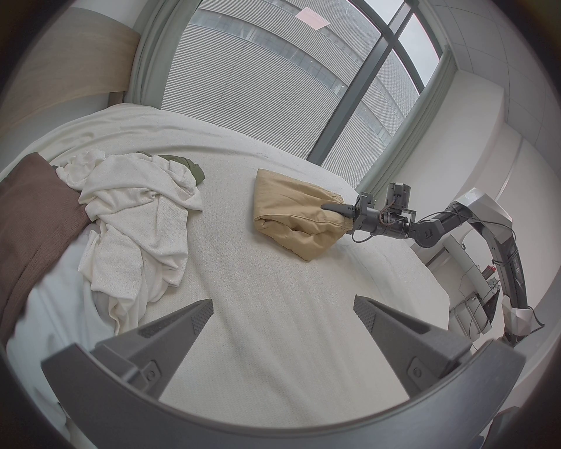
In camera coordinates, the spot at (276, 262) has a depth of 24.1 cm.
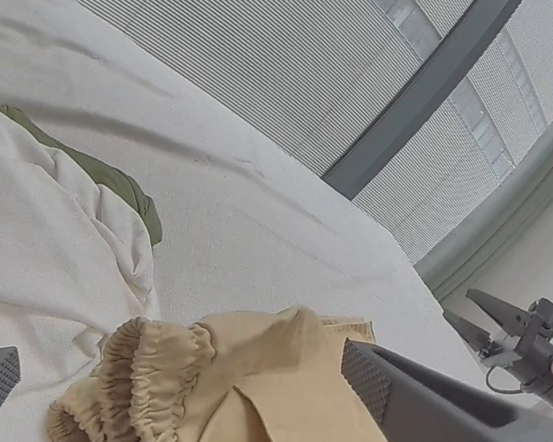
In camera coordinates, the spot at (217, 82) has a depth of 111.1 cm.
